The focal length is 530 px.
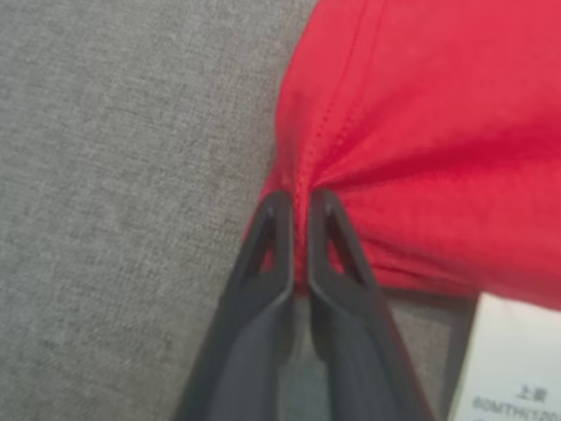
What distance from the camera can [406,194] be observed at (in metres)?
0.111

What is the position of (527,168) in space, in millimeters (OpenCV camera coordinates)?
(55, -9, 116)

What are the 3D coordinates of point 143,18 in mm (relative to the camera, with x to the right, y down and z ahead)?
(-40, -55, 149)

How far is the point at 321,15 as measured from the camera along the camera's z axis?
0.130m

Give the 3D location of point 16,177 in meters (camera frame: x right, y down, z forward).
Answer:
(-0.064, -0.008, 0.131)

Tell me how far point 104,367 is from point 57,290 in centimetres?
2.0

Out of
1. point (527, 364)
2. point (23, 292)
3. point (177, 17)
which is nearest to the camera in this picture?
point (527, 364)

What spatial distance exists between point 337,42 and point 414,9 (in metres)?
0.027

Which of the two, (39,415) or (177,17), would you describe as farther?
(177,17)

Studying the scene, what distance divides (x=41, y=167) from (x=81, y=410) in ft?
0.186

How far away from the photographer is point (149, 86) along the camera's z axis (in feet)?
0.457

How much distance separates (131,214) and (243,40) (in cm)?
5.7

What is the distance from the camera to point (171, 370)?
0.382ft

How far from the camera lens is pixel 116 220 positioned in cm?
12.7

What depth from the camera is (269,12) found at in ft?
0.488

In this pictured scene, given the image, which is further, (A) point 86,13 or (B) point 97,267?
(A) point 86,13

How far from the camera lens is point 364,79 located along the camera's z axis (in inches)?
4.68

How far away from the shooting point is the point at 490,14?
0.441 feet

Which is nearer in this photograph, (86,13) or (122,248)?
(122,248)

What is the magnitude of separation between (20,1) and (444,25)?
12.3 cm

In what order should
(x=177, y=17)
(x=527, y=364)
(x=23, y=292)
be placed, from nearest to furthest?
1. (x=527, y=364)
2. (x=23, y=292)
3. (x=177, y=17)

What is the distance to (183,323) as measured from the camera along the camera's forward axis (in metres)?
0.119
